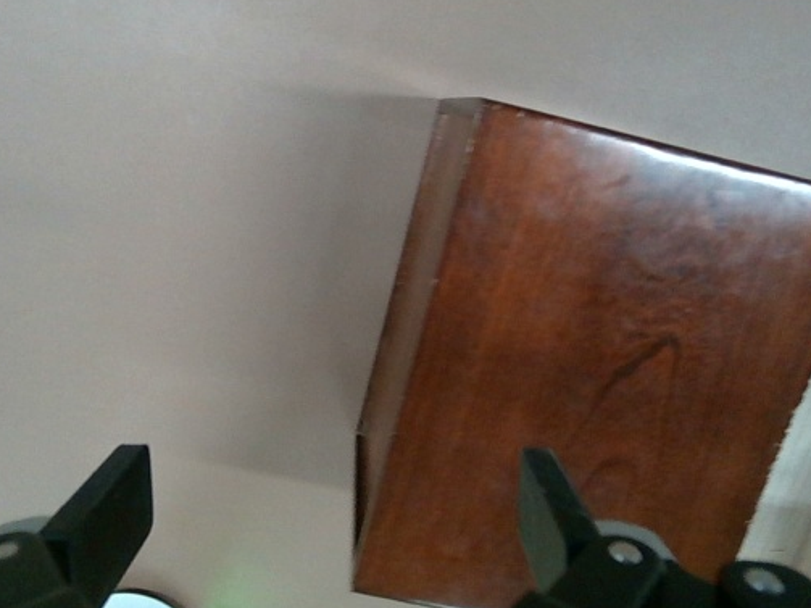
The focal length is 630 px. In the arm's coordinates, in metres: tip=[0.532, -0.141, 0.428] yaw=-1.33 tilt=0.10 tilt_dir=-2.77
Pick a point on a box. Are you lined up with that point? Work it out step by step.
Box: pixel (611, 366)
Spot straight below the gripper: (357, 224)
Gap right in the image ≈ 0.165 m
Gap up in the image ≈ -0.063 m
Image right, in the arm's axes = (cos(yaw), sin(yaw)) = (cos(-1.33), sin(-1.33)) = (0.238, -0.971)
Image up, in the arm's axes = (-sin(yaw), cos(yaw)) = (0.971, 0.238)
Move = gap right * image right + gap up * image up = 0.165 * (0.238, -0.971) + (-0.063) * (0.971, 0.238) = (-0.022, -0.175) m
Target = tip + move = (0.532, -0.141) + (-0.022, -0.175) = (0.510, -0.316) m
Length of the move = sqrt((-0.022)^2 + (-0.175)^2) = 0.176 m
Lined up (within 0.02 m)? 0.176 >= 0.02, so no
